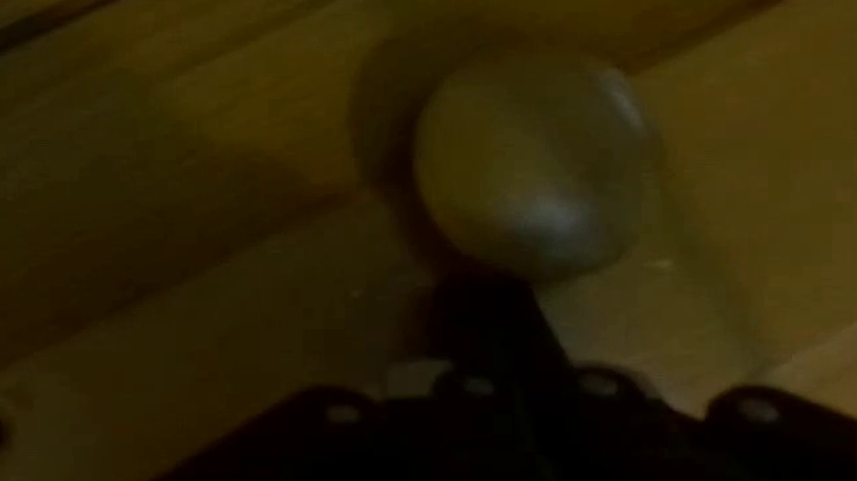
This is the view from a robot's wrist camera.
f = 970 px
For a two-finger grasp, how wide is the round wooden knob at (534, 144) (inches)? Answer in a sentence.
The round wooden knob at (534, 144) has a width of 1.6 in.

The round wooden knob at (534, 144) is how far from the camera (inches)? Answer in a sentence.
Seen from the camera, the round wooden knob at (534, 144) lies at a depth of 6.3 in.

